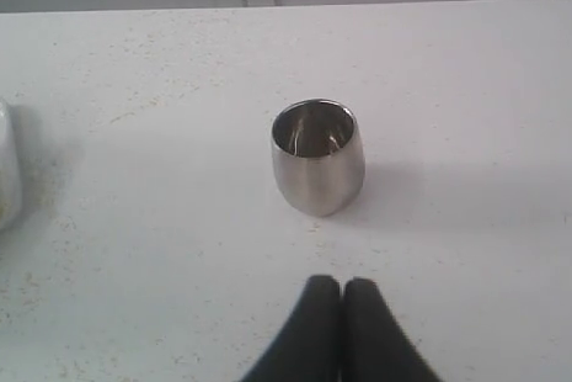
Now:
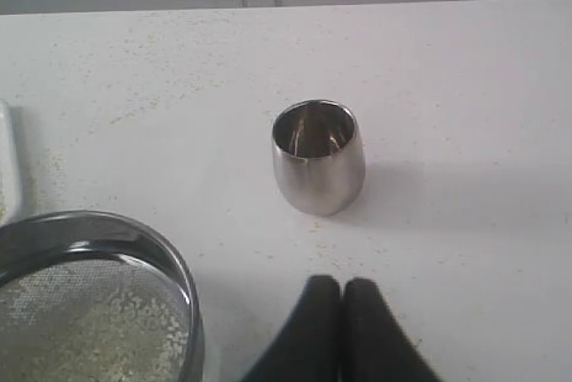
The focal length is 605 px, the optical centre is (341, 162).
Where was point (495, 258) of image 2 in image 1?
[496, 263]
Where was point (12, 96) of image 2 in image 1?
[12, 95]
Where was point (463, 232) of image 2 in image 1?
[464, 237]
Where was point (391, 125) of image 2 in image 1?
[392, 129]
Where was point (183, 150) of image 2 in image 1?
[185, 154]
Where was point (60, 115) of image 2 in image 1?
[61, 117]
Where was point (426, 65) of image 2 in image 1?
[427, 69]
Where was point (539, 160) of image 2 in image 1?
[540, 165]
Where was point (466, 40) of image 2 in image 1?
[467, 43]
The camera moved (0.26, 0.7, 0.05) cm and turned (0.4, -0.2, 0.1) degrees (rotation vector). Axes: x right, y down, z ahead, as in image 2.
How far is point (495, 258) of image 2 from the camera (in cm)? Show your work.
Match in image 1: (496, 263)
Lens distortion: small
With the camera's turn undone = (496, 263) rotated by (-0.4, 0.2, -0.1) degrees = (499, 267)
Shift in y = 267 - 258 = 9 px, too small to triangulate
Depth: about 45.2 cm
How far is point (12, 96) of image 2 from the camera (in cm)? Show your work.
Match in image 1: (12, 95)
Lens distortion: small
With the camera's turn undone = (12, 95) rotated by (-0.4, 0.2, -0.1) degrees = (15, 100)
Shift in y = 100 - 96 = 4 px, too small to triangulate
Depth: about 63.8 cm
